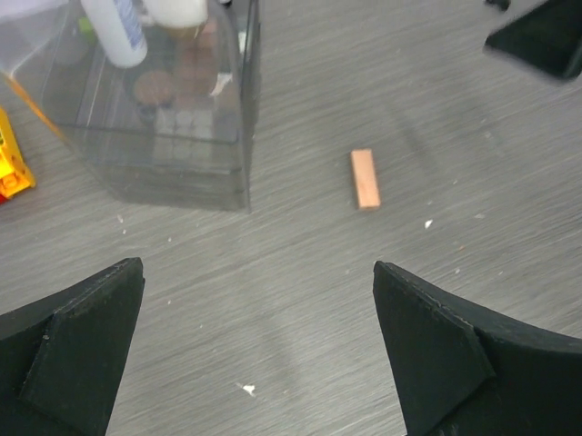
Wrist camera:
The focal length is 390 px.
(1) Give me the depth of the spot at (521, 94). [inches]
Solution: approximately 21.8 inches
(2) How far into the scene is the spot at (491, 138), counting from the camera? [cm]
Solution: approximately 52.8 centimetres
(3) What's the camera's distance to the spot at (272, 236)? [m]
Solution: approximately 0.464 metres
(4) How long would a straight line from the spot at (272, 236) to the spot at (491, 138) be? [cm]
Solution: approximately 31.5 centimetres
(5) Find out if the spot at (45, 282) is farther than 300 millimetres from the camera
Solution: yes
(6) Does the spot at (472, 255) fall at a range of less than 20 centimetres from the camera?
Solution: no
